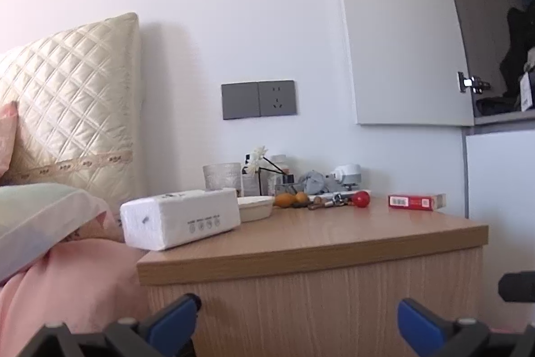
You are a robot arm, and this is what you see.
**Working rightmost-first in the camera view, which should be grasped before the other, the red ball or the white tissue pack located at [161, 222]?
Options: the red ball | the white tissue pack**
the red ball

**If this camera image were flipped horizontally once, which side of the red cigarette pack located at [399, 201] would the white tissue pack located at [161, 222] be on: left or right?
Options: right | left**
right

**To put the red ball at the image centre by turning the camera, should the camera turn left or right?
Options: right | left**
right

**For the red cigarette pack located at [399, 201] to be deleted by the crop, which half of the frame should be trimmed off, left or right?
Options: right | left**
right

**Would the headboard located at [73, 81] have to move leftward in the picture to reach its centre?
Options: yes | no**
no

